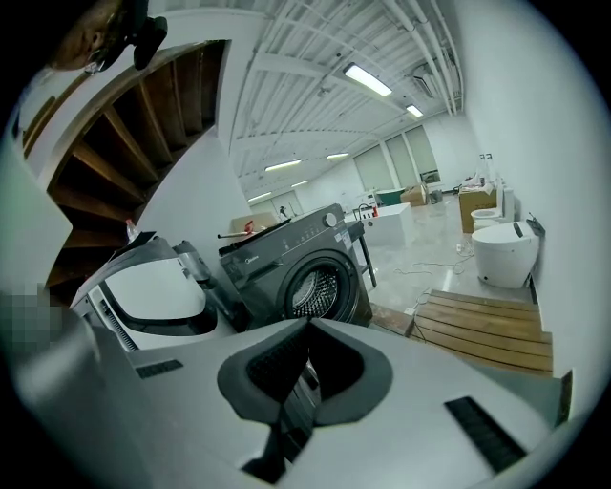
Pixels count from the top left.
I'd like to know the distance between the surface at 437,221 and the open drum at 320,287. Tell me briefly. I get 3.14 metres.
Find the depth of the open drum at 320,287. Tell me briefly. 1.02 metres, roughly.
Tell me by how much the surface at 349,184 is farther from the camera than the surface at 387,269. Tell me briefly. 3.79 metres behind.
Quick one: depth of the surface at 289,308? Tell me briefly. 0.59 metres.
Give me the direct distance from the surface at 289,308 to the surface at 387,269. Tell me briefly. 1.78 metres or so.
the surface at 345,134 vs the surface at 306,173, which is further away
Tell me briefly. Farther: the surface at 306,173
